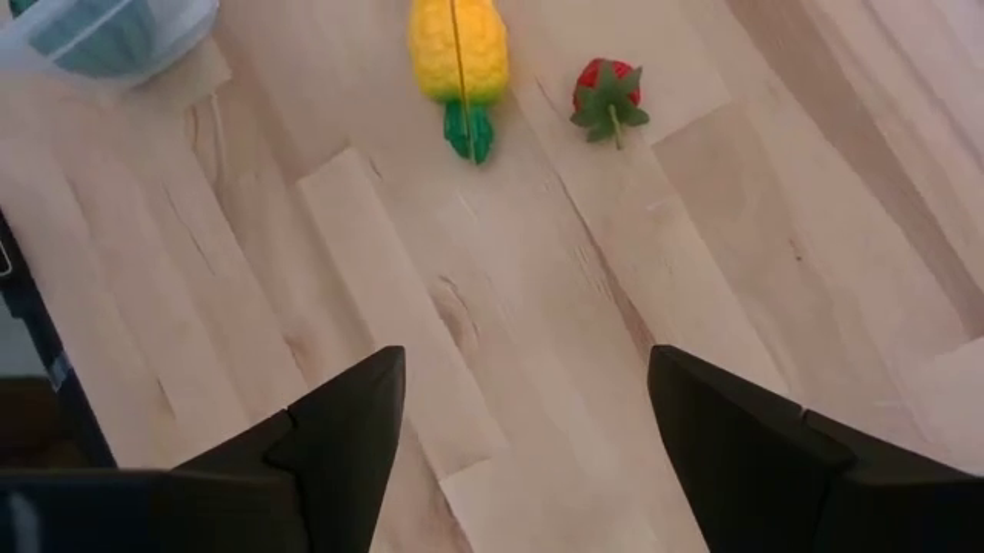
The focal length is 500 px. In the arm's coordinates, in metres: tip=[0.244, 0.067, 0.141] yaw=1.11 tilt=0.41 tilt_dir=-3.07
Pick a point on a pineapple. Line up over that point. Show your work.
Pineapple: at (458, 54)
Going straight down, the gripper lands at: (574, 314)
Gap right in the image ≈ -0.050 m
Gap up in the image ≈ 0.121 m
Image right, in the arm's axes = (cos(yaw), sin(yaw)) = (cos(1.11), sin(1.11)) = (0.445, 0.896)
Image up, in the arm's axes = (-sin(yaw), cos(yaw)) = (-0.896, 0.445)
Move = gap right × image right + gap up × image up = -0.050 × (0.445, 0.896) + 0.121 × (-0.896, 0.445) = (-0.131, 0.009) m
New position = tip + move = (0.244, 0.067) + (-0.131, 0.009) = (0.113, 0.076) m
Length of the move = √((-0.131)² + 0.009²) = 0.131 m
Already lined up (within 0.02 m)? 0.131 ≥ 0.02, so no
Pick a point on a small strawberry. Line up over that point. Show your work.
Small strawberry: at (606, 92)
Going straight down, the gripper lands at: (574, 314)
Gap right in the image ≈ 0.016 m
Gap up in the image ≈ 0.104 m
Image right, in the arm's axes = (cos(yaw), sin(yaw)) = (cos(1.11), sin(1.11)) = (0.445, 0.896)
Image up, in the arm's axes = (-sin(yaw), cos(yaw)) = (-0.896, 0.445)
Move = gap right × image right + gap up × image up = 0.016 × (0.445, 0.896) + 0.104 × (-0.896, 0.445) = (-0.086, 0.061) m
New position = tip + move = (0.244, 0.067) + (-0.086, 0.061) = (0.158, 0.128) m
Length of the move = √((-0.086)² + 0.061²) = 0.105 m
Already lined up (within 0.02 m)? 0.105 ≥ 0.02, so no
